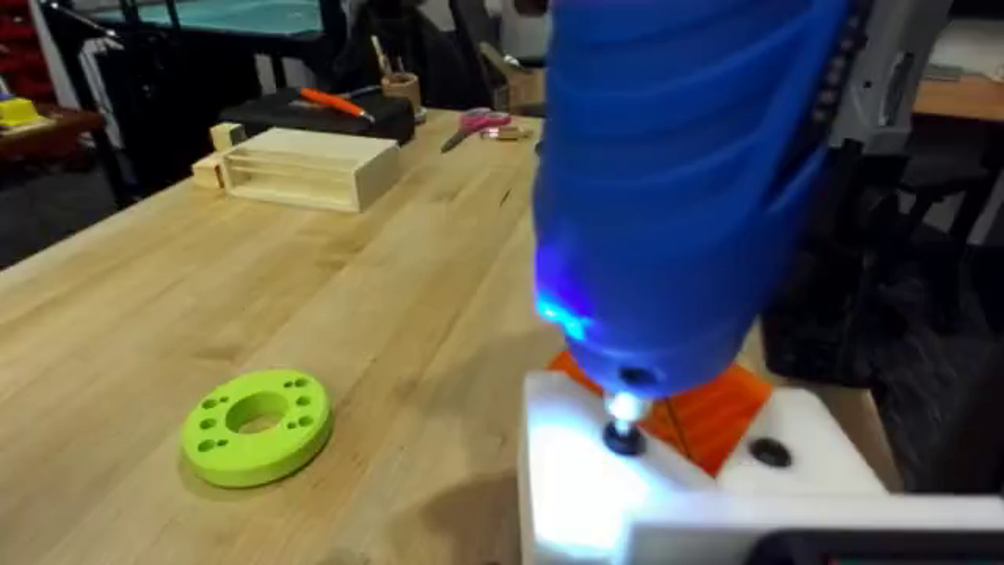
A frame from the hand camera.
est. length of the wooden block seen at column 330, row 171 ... 0.209 metres
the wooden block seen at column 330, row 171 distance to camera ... 0.650 metres
